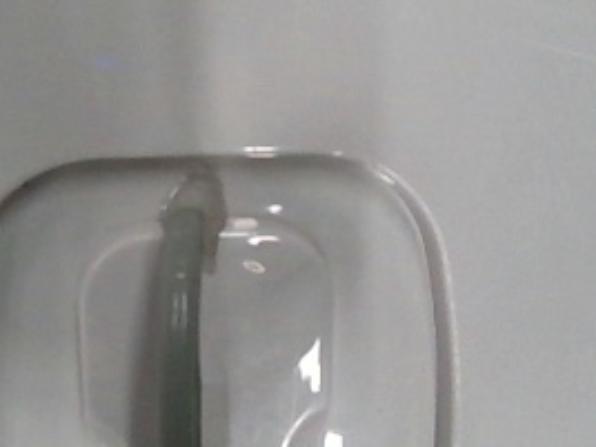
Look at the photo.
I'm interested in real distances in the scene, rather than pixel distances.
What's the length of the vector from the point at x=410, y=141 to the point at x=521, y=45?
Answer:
30 mm.
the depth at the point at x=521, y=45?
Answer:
178 mm.
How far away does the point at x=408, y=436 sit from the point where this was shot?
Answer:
192 mm.
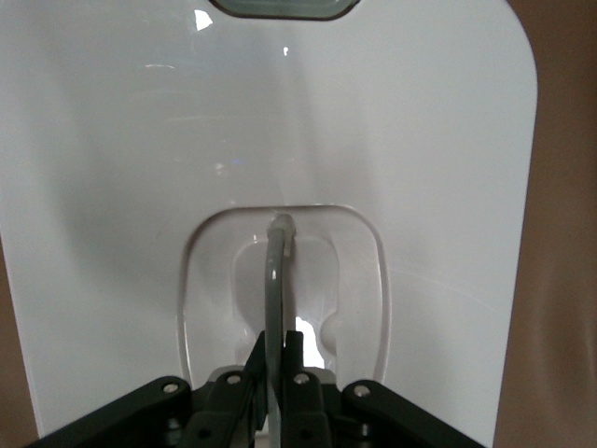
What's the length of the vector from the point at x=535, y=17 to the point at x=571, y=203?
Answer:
207 mm.
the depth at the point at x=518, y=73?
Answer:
144 mm.
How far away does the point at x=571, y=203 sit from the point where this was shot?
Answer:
415 mm.
